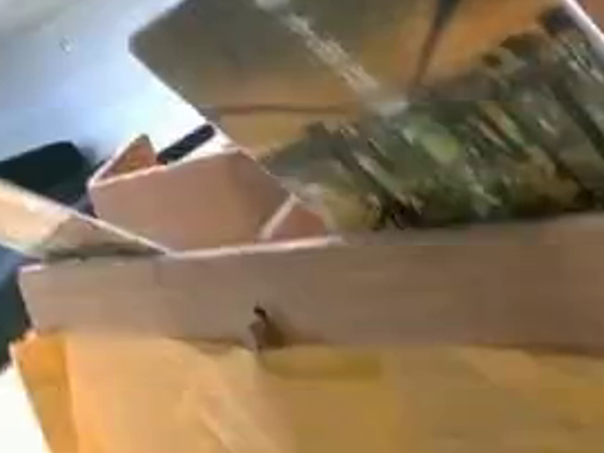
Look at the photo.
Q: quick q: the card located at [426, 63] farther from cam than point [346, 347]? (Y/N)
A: N
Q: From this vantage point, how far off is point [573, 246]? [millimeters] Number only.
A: 98
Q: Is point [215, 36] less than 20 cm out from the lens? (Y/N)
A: Y
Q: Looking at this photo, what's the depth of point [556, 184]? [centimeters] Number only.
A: 10.0
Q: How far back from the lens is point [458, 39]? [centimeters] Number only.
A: 8.9
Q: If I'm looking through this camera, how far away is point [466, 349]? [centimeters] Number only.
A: 11.4
